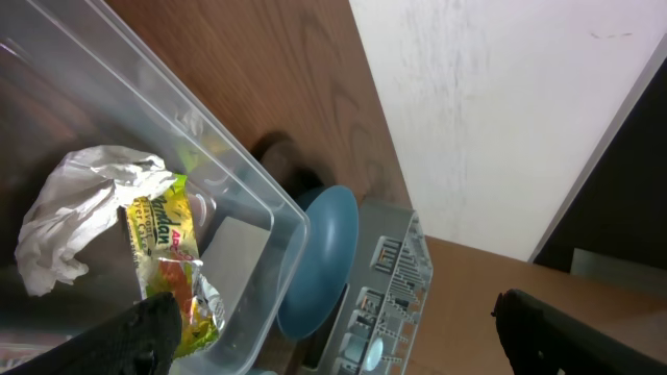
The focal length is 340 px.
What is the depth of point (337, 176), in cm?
53.8
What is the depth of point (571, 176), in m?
0.629
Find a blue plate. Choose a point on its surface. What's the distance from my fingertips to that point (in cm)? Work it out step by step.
Where the fingertips would meet: pixel (332, 308), depth ≈ 9.5 cm
Blue plate: pixel (329, 204), depth ≈ 47.7 cm
Forward = object depth − fingertip depth = 47.7 − 9.5 = 38.2 cm
Right of the fingertips ≈ -0.8 cm
Down from the fingertips ≈ -1.1 cm
Total distance = √(forward² + right² + down²) = √(38.2² + (-0.8)² + (-1.1)²) = 38.2 cm
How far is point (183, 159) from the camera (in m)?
0.270
